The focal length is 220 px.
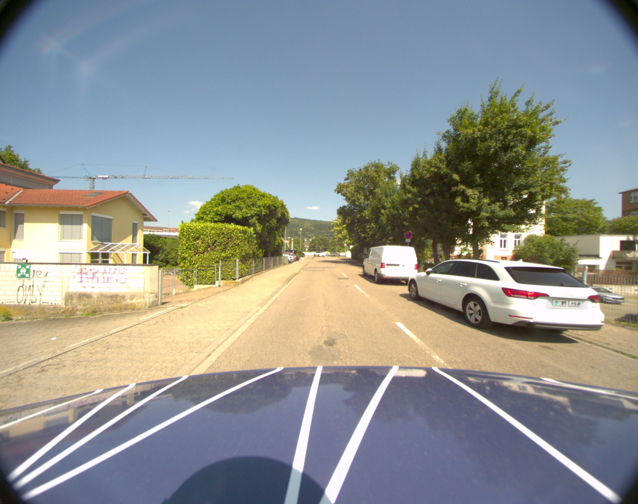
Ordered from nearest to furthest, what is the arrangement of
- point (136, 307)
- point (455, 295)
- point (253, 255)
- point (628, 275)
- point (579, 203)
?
point (455, 295), point (136, 307), point (253, 255), point (628, 275), point (579, 203)

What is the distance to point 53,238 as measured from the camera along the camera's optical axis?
60.8 ft

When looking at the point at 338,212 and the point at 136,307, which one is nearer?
the point at 136,307

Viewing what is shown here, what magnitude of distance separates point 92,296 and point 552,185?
16410mm

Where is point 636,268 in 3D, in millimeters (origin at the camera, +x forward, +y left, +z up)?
(28391, -40047, -1730)

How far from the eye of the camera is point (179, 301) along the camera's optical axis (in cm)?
833

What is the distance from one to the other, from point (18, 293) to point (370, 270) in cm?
1289

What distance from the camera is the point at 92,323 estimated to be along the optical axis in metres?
5.70

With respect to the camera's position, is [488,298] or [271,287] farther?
[271,287]

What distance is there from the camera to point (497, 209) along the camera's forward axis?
9.94 metres

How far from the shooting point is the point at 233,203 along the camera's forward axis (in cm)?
1238

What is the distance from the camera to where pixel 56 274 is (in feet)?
19.7

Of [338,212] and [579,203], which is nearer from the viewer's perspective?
[338,212]

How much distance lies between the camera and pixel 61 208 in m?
18.0

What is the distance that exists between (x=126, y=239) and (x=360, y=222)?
2627 centimetres

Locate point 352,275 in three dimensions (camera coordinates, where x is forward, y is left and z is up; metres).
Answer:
(19.59, -2.83, -1.81)

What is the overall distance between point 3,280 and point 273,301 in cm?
713

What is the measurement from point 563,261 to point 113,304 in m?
41.2

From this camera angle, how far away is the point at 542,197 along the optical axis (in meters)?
8.81

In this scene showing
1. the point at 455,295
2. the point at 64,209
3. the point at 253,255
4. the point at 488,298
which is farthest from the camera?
the point at 64,209

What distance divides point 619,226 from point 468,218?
5108cm

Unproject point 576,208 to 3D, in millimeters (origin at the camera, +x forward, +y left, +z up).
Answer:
(55118, -63032, 11432)

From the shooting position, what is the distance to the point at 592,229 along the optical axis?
54448 millimetres
